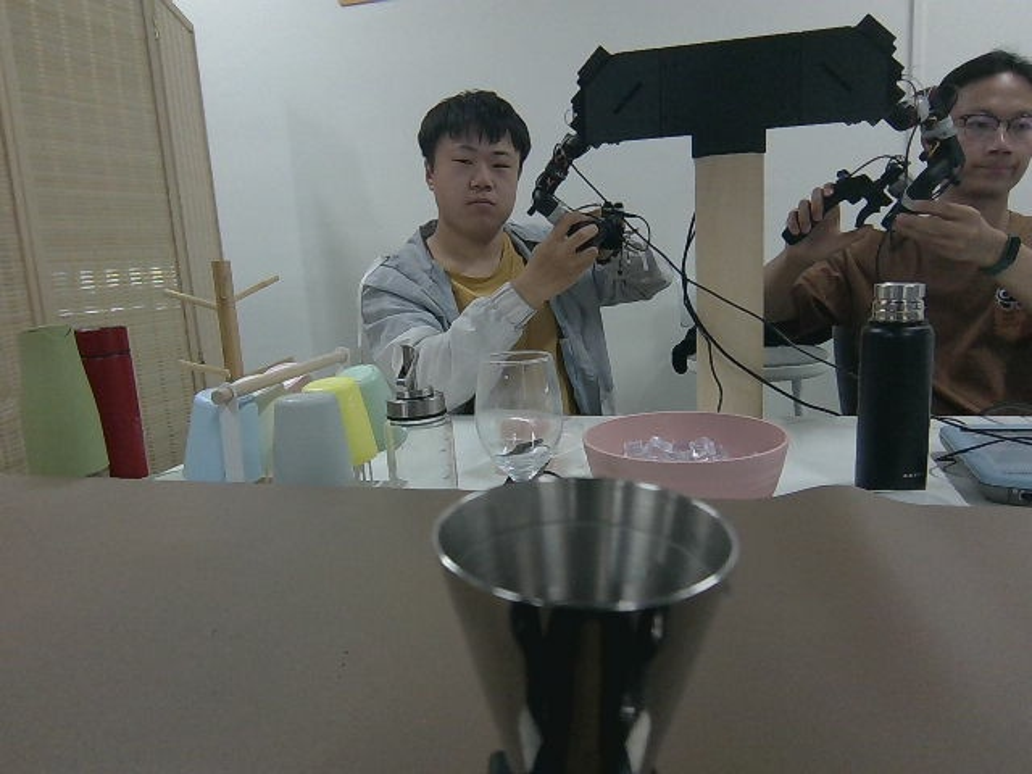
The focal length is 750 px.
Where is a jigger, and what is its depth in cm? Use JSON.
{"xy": [589, 697], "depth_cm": 16.3}
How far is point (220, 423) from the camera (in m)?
0.68
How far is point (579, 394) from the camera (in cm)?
134.5
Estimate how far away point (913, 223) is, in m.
1.15
